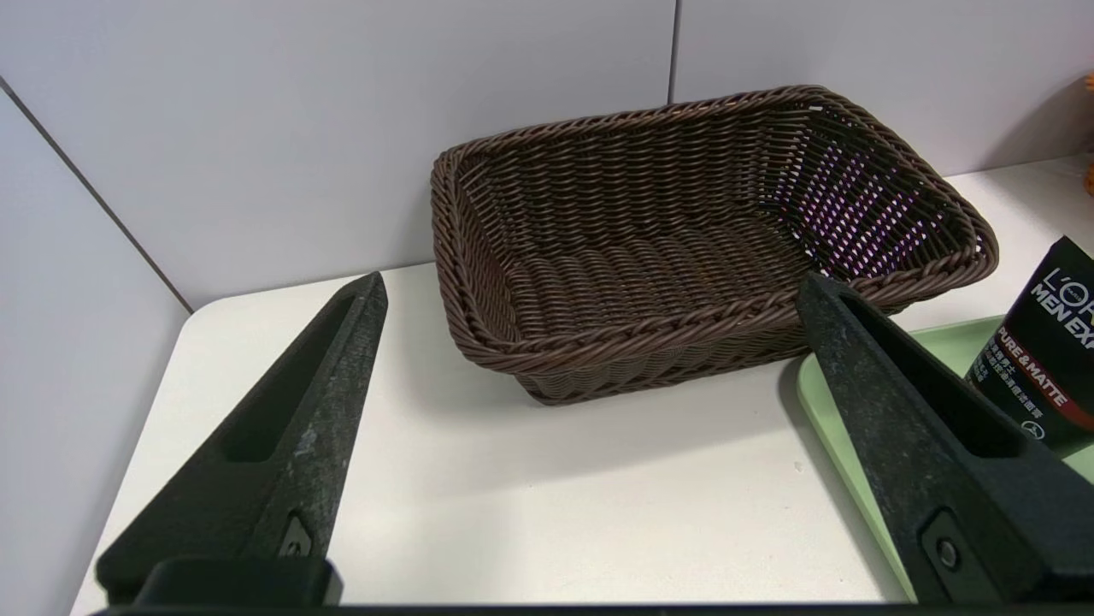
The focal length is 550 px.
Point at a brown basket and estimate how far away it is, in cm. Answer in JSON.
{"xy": [636, 228], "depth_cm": 43.9}
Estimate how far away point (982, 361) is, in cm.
27.8
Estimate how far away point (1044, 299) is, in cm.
24.9
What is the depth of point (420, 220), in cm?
43.2
